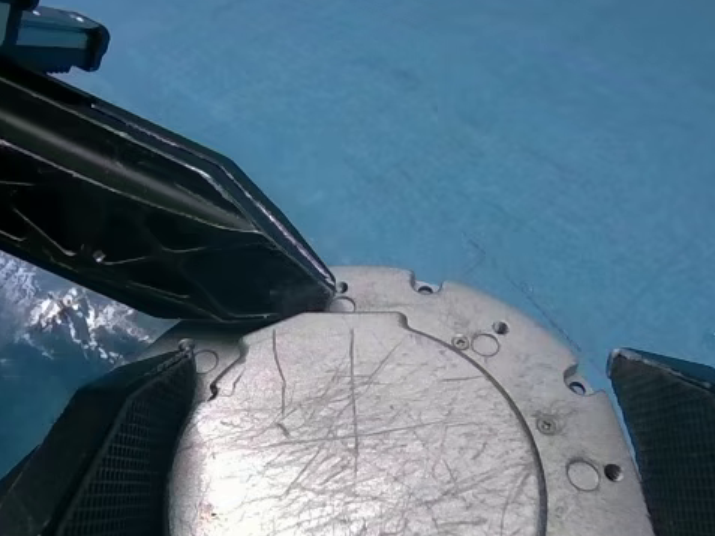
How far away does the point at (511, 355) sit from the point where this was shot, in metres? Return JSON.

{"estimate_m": 0.101}

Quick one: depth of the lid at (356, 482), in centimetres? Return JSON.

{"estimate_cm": 8.3}

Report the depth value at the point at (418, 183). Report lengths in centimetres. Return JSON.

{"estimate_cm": 19.2}

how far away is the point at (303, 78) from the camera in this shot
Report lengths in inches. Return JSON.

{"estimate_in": 9.0}

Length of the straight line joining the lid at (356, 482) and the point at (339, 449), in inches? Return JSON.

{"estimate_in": 0.2}

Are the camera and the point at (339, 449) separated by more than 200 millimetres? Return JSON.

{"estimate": false}

